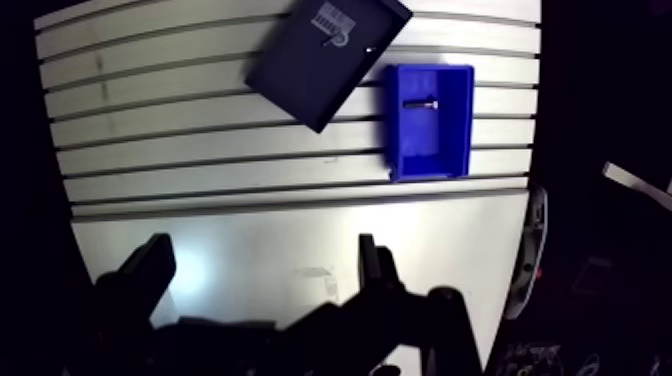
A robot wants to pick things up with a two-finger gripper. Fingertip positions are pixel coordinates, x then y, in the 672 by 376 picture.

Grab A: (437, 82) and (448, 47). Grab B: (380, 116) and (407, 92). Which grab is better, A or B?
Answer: A

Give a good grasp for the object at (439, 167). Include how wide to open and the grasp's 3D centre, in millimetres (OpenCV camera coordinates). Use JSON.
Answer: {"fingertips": [[382, 138], [407, 129]], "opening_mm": 36, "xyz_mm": [84, -87, 504]}

